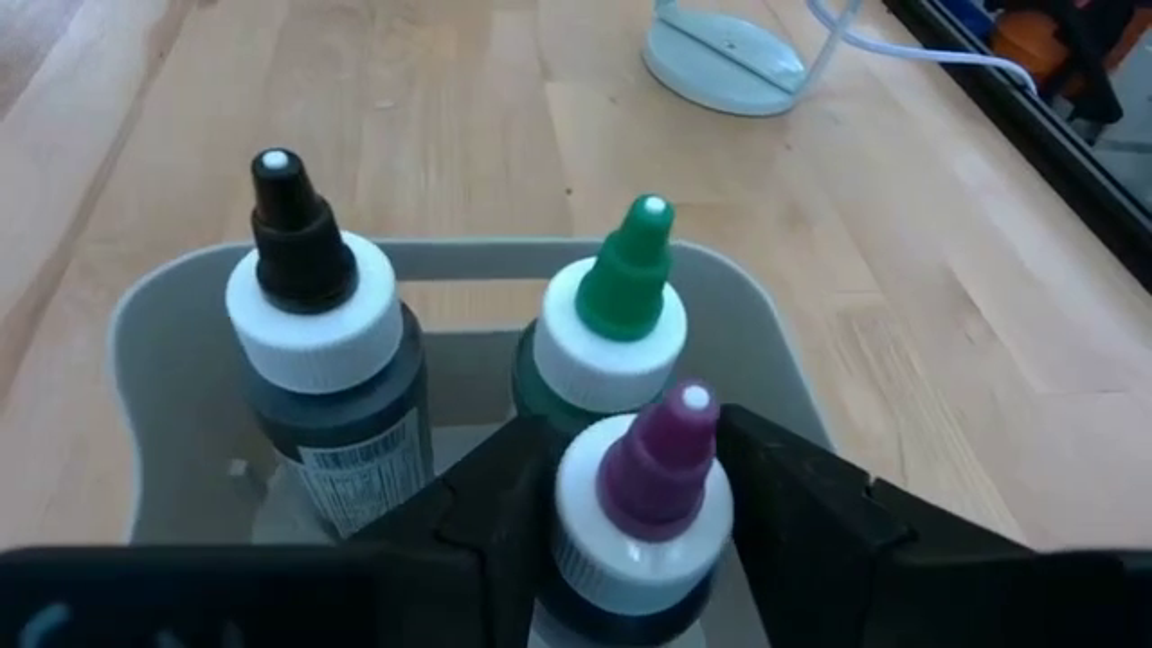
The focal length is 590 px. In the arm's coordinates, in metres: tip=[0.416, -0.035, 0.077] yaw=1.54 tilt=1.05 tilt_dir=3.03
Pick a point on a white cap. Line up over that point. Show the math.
White cap: pixel (317, 351)
Where the gripper would land: (635, 427)
Error right in the image ≈ -0.055 m
Error up in the image ≈ 0.002 m
Image right, in the arm's axes = (cos(yaw), sin(yaw)) = (cos(1.54), sin(1.54)) = (0.031, 1.000)
Image up, in the arm's axes = (-sin(yaw), cos(yaw)) = (-1.000, 0.031)
Move = error right * image right + error up * image up = -0.055 * (0.031, 1.000) + 0.002 * (-1.000, 0.031) = (-0.004, -0.055) m
Goal = tip + move = (0.416, -0.035) + (-0.004, -0.055) = (0.412, -0.090) m
Distance to move = sqrt((-0.004)^2 + (-0.055)^2) = 0.055 m
Lined up to begin with (within 0.02 m)? 0.055 >= 0.02, so no
